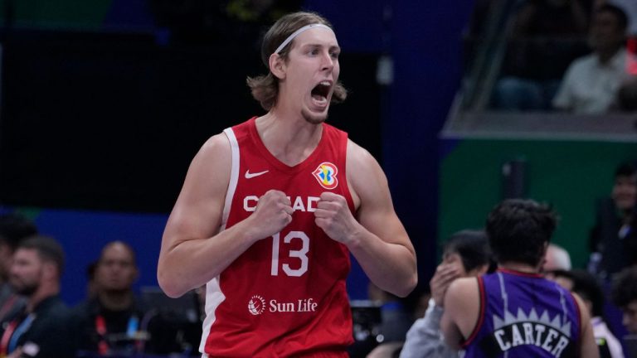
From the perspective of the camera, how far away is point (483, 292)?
362 inches

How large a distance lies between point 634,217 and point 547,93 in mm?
4172

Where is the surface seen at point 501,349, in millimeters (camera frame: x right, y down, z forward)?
(727, 678, 9070)

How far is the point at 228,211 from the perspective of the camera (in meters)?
7.73

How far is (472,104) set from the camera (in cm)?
1883

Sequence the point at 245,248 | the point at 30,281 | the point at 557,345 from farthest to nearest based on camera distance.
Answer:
the point at 30,281, the point at 557,345, the point at 245,248

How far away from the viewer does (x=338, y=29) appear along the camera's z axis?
20.2 m

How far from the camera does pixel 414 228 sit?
20.4 meters

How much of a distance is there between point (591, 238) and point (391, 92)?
397 centimetres

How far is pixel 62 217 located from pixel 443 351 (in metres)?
11.0

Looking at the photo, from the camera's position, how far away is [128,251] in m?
17.9

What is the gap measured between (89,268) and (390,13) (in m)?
3.55

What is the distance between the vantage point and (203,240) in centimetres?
751

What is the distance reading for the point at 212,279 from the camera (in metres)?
7.88

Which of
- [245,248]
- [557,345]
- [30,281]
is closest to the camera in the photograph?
[245,248]

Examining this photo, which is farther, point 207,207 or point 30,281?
point 30,281

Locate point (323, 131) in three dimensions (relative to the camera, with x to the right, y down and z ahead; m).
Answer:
(0.02, -0.17, 8.12)

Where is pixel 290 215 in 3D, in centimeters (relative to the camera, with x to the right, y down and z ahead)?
(-9, 12, 746)

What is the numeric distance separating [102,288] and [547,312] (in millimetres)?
8603

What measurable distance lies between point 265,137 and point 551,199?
10018 millimetres

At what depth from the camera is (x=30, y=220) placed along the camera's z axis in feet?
60.4

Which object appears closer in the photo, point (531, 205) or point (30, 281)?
point (531, 205)

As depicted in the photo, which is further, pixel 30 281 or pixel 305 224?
pixel 30 281
